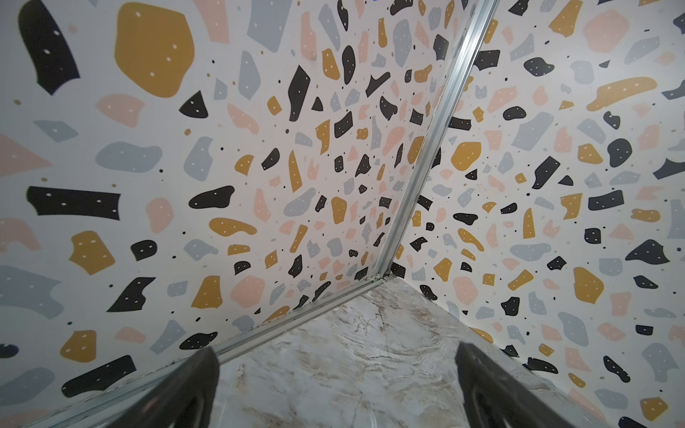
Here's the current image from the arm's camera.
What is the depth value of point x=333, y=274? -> 54 centimeters
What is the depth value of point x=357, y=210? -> 51 centimeters
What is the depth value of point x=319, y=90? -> 33 centimeters
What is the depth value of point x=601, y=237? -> 43 centimeters
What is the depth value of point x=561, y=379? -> 47 centimeters
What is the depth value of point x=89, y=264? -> 22 centimeters
